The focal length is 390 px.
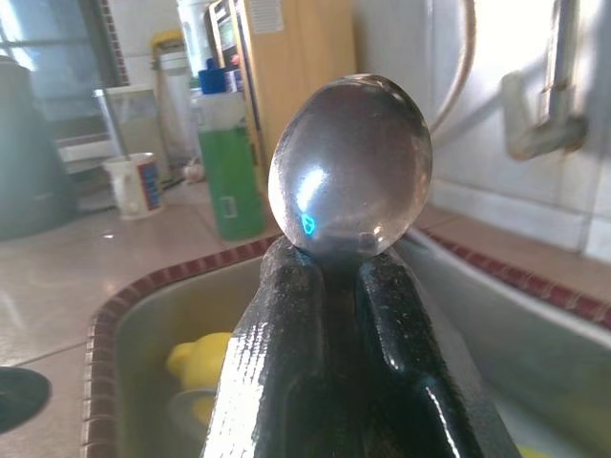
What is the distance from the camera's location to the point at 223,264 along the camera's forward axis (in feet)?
1.416

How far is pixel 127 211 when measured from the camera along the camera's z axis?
1.899 feet

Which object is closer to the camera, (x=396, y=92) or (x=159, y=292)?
(x=396, y=92)

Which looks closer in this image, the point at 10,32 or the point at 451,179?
the point at 451,179

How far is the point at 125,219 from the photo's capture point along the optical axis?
1.877 ft

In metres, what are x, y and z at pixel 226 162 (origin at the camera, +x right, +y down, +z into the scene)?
(-0.089, -0.068, 0.432)

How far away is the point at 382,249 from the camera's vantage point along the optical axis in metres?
0.079

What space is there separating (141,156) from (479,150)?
47.4cm

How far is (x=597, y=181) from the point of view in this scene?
1.033ft

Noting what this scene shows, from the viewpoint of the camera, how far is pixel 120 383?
0.296 metres

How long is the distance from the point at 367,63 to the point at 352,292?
0.523 m

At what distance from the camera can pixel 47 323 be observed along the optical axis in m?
0.327

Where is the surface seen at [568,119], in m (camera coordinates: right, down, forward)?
(0.207, -0.082, 0.302)

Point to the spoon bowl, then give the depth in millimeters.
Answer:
[349, 165], 79 millimeters

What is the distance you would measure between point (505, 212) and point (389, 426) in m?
0.394

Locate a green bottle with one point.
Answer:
(229,163)

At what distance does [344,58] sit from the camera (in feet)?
1.655

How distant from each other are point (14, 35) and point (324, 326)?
1.153 metres

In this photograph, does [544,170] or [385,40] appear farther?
[385,40]
